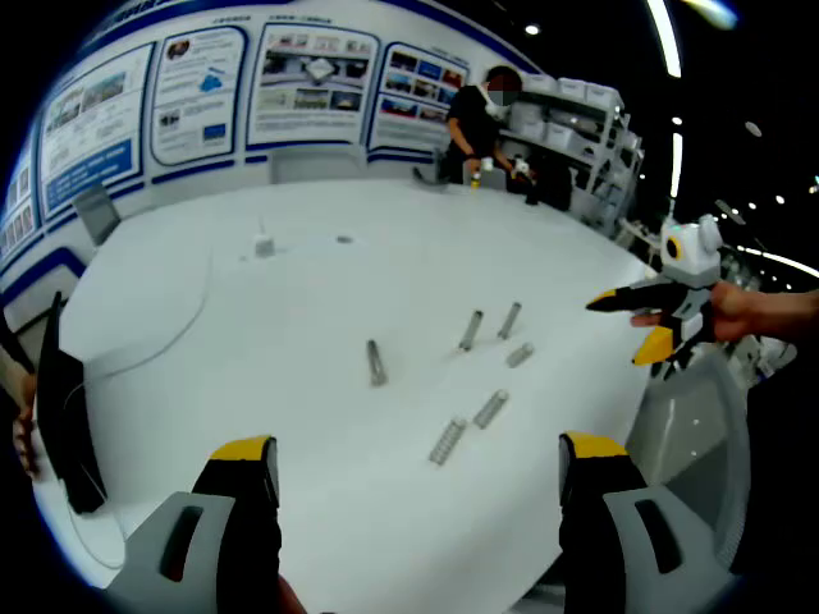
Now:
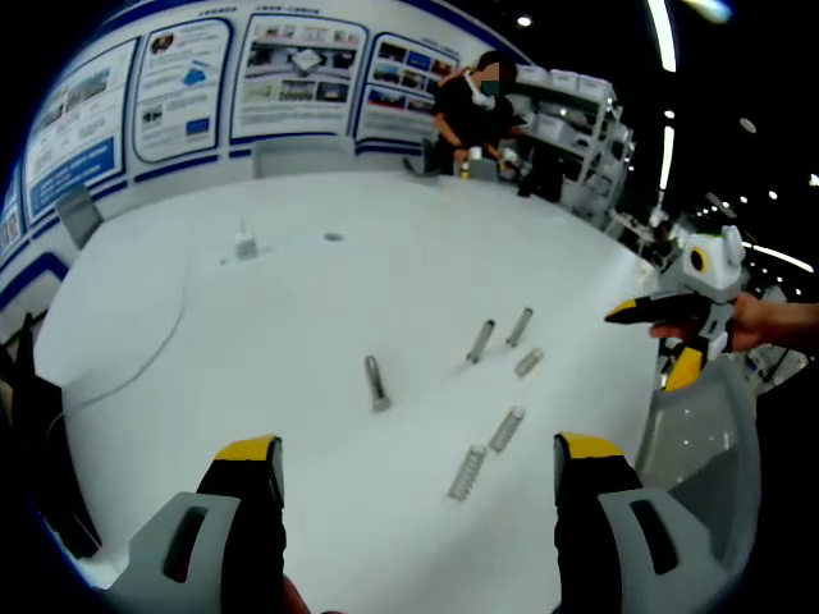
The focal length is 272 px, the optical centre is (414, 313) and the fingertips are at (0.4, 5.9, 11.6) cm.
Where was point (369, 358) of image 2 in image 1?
[370, 342]
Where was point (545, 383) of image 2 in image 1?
[533, 372]
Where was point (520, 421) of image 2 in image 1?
[503, 402]
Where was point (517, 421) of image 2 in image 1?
[501, 402]
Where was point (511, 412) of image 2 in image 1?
[495, 394]
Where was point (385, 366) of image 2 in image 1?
[384, 350]
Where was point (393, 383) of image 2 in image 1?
[390, 364]
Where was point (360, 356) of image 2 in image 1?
[362, 341]
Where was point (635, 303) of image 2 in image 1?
[615, 293]
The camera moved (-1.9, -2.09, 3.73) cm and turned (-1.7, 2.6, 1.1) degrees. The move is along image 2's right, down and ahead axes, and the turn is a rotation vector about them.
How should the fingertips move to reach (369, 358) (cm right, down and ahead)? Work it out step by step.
In image 1: (370, 342)
Lens distortion: small
Corrected for the turn = (370, 342) rotated by (1.7, -2.6, -1.1) degrees = (358, 335)
Disparity in y = 335 - 358 = -23 px
Pixels from centre = 335 - 313 = 22 px
Depth = (focal length * move down - pixels from centre * move ahead) / disparity = (272 * (-2.09) - 22 * 3.73) / (-23) = (-568.48 - 82.06) / (-23) = -650.54 / (-23) = 28.3 cm
Right of the camera ~ -4.8 cm
Down from the camera ~ 4.8 cm
From the fingertips = (right, down, depth) - fingertips = (-4.8, 4.8, 28.3) - (0.4, 5.9, 11.6) = (-5.2, -1.1, 16.7) cm
If I closed now, would that point be between the fingertips? no
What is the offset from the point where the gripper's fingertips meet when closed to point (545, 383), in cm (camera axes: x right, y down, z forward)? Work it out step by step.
In image 1: (533, 372)
Lens distortion: too large to triangulate
Depth ~ 30.1 cm
Right of the camera ~ 16.3 cm
Down from the camera ~ 8.6 cm
From the fingertips = (right, down, depth) - fingertips = (16.3, 8.6, 30.1) - (0.4, 5.9, 11.6) = (15.9, 2.7, 18.5) cm
If I closed now, would that point be between the fingertips? no
